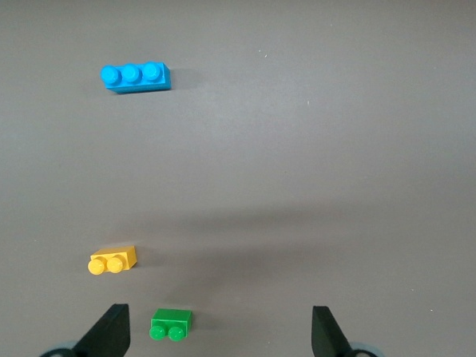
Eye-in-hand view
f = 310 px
Operator: My fingers vs the block at pixel (149, 76): how far apart, left to right? Round it. Tell me briefly.
Robot: Should be 13 cm to the left.
Operator: what's the forward distance to the green brick at pixel (172, 323) from the fingertips along the approach axis
Round it. Tell me briefly.
Robot: Looks like 35 cm.
Operator: Say the move that gets the fingers lined up with the green brick at pixel (172, 323). Round it. Tell me briefly.
Robot: Correction is 11 cm to the left and 19 cm down.
Operator: How far forward until the jaws are level with the block at pixel (149, 76)? Round it. Tell me briefly.
Robot: The block at pixel (149, 76) is 31 cm ahead.
Operator: In the robot's wrist image, does the tool tip move up or down to aim at the block at pixel (149, 76)? Use a full sentence.
Robot: It has to go up to point at the block at pixel (149, 76).
